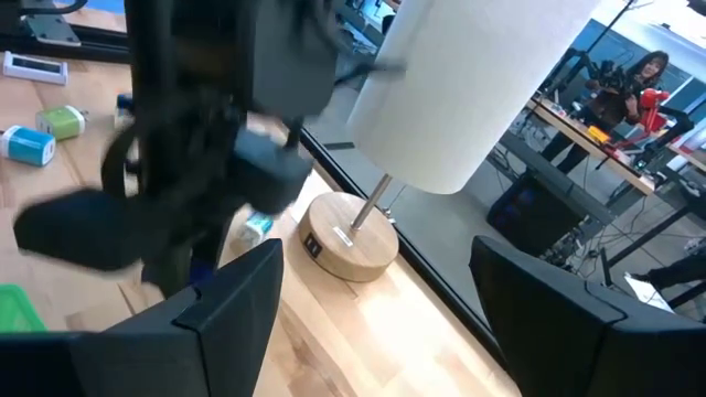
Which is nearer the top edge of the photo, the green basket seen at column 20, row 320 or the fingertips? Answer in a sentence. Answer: The fingertips are closer to the top edge than the green basket seen at column 20, row 320.
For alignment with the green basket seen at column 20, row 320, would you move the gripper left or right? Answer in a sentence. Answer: In the photo, the green basket seen at column 20, row 320 is found to the left of the gripper.
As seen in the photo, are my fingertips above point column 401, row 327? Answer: Yes.
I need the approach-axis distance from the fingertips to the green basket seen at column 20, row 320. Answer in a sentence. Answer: The along-axis distance from the fingertips to the green basket seen at column 20, row 320 works out to 98 millimeters.
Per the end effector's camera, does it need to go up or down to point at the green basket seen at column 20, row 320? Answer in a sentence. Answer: To face the green basket seen at column 20, row 320 head-on, the arm should shift in its camera frame down.
